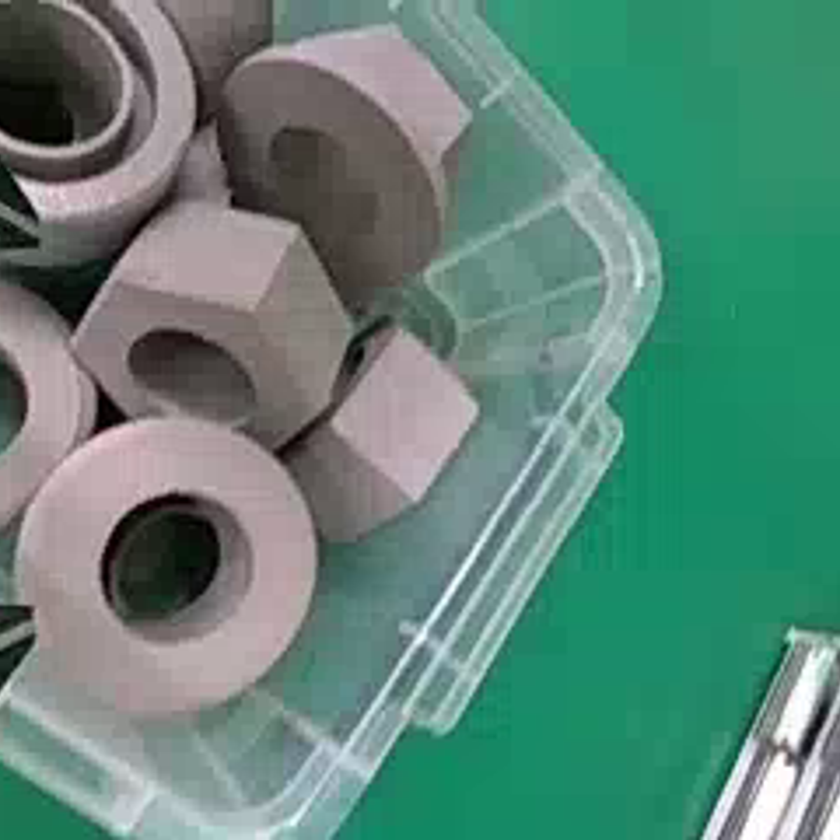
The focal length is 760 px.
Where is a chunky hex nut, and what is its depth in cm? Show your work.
Pixel: (215, 334)
Edges: (99, 293), (345, 349)
Apparent size = sqrt((345 - 99)^2 + (349 - 293)^2) = 252 px
True size ≈ 8.9 cm
Depth = focal length * true size / apparent size = 760 * 8.9 / 252 = 26.8 cm
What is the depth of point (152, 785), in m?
0.205
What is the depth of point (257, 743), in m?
0.265
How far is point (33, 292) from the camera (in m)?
0.292
